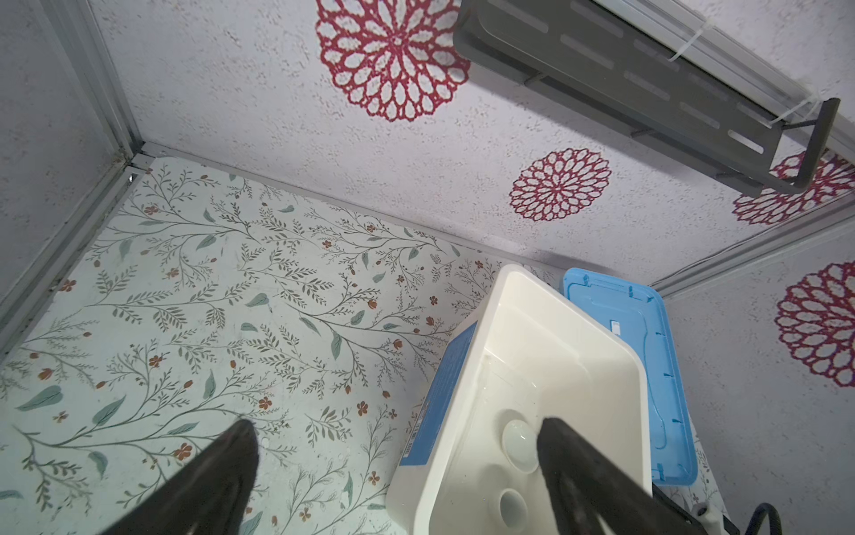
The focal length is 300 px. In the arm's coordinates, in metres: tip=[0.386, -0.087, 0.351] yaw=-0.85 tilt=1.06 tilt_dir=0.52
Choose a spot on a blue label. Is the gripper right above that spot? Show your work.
Blue label: at (432, 415)
Going straight down, the gripper lands at: (304, 460)
Gap right in the image ~ 0.140 m
Gap up in the image ~ 0.043 m
Image right, in the arm's axes = (cos(yaw), sin(yaw)) = (cos(-0.85), sin(-0.85)) = (0.660, -0.751)
Image up, in the arm's axes = (-sin(yaw), cos(yaw)) = (0.751, 0.660)
Move = gap right * image right + gap up * image up = 0.140 * (0.660, -0.751) + 0.043 * (0.751, 0.660) = (0.125, -0.077) m
Target = tip + move = (0.386, -0.087) + (0.125, -0.077) = (0.511, -0.164) m
Length of the move = sqrt(0.125**2 + (-0.077)**2) = 0.147 m
Lined up (within 0.02 m)? 0.147 >= 0.02, so no
